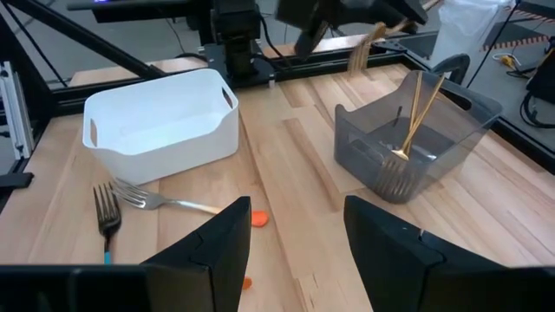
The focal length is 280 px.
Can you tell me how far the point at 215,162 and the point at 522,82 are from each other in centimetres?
269.0

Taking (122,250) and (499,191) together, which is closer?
(122,250)

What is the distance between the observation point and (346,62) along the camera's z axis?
1.984ft

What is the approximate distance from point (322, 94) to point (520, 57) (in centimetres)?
291.2

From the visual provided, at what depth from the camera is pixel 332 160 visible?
1.347 ft

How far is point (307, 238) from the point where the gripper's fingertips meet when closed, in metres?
0.225

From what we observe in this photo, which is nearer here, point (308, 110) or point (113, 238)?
point (113, 238)

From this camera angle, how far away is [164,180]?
0.388 metres

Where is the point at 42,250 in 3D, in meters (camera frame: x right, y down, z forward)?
(-0.262, 0.105, 0.313)

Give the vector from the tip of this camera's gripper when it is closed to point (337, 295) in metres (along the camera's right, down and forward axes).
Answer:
(0.051, 0.117, 0.165)

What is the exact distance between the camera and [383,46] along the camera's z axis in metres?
0.650

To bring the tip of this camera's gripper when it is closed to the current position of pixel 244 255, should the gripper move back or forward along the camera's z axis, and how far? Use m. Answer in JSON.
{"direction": "back", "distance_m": 0.019}

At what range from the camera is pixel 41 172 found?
0.403m

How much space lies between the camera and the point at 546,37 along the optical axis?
2.706m

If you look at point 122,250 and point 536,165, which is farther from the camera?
point 536,165

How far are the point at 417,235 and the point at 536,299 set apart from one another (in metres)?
0.034

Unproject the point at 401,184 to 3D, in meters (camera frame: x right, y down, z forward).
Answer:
(0.148, 0.031, 0.329)

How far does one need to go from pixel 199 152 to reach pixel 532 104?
2411 millimetres

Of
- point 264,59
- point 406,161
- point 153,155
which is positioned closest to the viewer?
point 406,161

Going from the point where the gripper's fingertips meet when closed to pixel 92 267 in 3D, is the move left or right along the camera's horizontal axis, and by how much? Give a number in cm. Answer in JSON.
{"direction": "left", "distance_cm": 3.3}

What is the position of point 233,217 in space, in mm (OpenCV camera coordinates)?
(-12, 18, 83)

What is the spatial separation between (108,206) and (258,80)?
342 millimetres

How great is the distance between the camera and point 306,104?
0.520 meters

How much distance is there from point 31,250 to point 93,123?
0.555 ft

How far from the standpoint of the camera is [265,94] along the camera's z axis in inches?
21.53

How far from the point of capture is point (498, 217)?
336mm

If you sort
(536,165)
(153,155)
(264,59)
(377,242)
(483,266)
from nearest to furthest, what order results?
1. (483,266)
2. (377,242)
3. (153,155)
4. (536,165)
5. (264,59)
